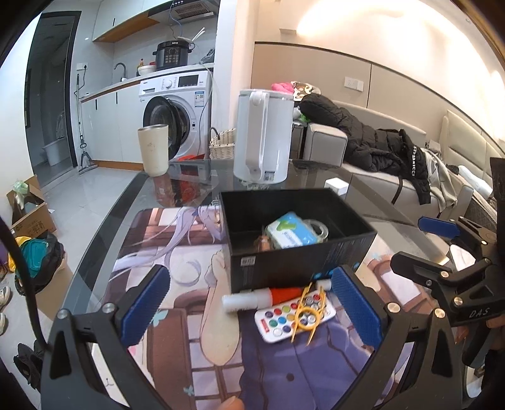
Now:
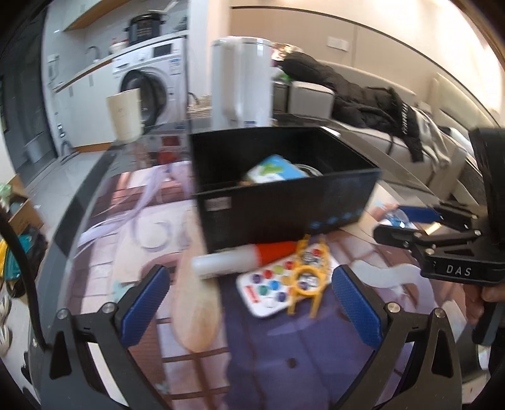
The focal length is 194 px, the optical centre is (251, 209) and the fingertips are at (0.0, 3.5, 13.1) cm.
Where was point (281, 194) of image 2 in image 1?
[294, 255]
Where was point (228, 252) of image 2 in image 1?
[248, 293]
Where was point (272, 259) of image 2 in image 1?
[282, 300]
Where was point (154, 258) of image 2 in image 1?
[186, 292]
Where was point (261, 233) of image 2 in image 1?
[275, 280]
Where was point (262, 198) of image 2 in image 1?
[279, 257]
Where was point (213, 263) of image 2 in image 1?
[237, 301]
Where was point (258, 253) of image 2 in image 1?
[271, 295]
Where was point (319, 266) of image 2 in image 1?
[317, 308]
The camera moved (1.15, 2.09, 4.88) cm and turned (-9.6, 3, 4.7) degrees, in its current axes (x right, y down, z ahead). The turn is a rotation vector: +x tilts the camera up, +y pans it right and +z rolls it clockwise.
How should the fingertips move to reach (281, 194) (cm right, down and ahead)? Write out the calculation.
Match in image 1: (294, 255)
Lens distortion: too large to triangulate
Depth ≈ 13.4 cm
Right of the camera = (x − centre x) × depth ÷ focal length = (281 − 251) × 13.4 ÷ 194 = 2.1 cm
Down from the camera = (y − centre y) × depth ÷ focal length = (194 − 209) × 13.4 ÷ 194 = -1.0 cm
From the fingertips = (right, down, depth) − fingertips = (2.1, -1.0, 13.4) − (0.0, 3.5, 13.1) = (2.1, -4.5, 0.3) cm
If I closed now, would that point be between the fingertips? no
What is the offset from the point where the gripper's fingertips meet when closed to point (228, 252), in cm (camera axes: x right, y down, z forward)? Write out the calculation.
Match in image 1: (248, 293)
Lens distortion: too large to triangulate
Depth ≈ 14.6 cm
Right of the camera = (x − centre x) × depth ÷ focal length = (228 − 251) × 14.6 ÷ 194 = -1.7 cm
Down from the camera = (y − centre y) × depth ÷ focal length = (252 − 209) × 14.6 ÷ 194 = 3.2 cm
From the fingertips = (right, down, depth) − fingertips = (-1.7, 3.2, 14.6) − (0.0, 3.5, 13.1) = (-1.7, -0.3, 1.5) cm
If I closed now, would that point be between the fingertips? no
